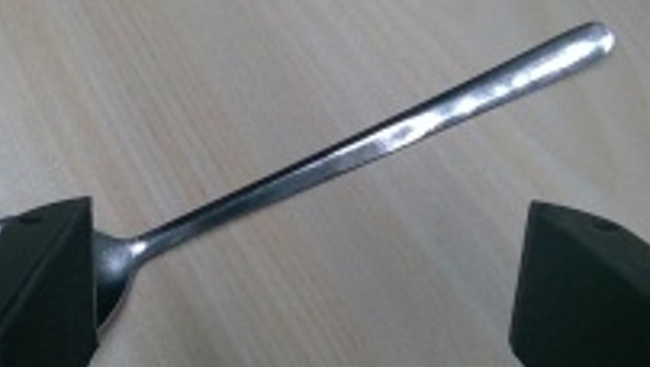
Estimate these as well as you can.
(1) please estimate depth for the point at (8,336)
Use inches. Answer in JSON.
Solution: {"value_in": 2.5}
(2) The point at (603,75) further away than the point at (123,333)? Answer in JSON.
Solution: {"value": true}
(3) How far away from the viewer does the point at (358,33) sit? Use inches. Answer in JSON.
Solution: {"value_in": 7.1}
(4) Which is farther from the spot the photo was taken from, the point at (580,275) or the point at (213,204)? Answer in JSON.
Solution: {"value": "point at (213,204)"}
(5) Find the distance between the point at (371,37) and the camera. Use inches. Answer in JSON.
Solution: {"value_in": 7.2}
